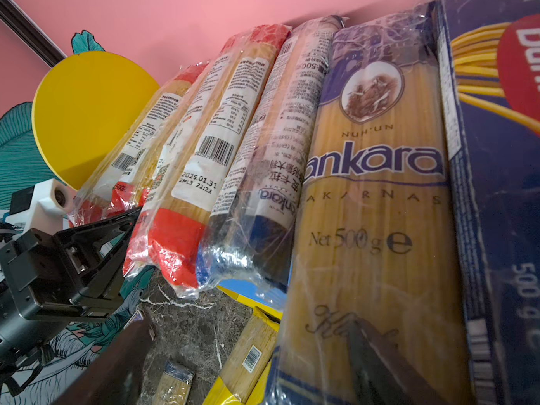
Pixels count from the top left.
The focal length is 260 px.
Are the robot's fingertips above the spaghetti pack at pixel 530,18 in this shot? No.
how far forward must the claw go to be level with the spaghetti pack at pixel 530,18 That'd be 3.3 inches.
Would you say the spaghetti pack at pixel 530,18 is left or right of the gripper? The spaghetti pack at pixel 530,18? right.
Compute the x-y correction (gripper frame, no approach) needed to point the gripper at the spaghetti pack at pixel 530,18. It's 5.3 inches to the right and 3.9 inches up.
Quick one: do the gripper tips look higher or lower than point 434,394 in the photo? In the photo, the gripper tips appear higher than point 434,394.
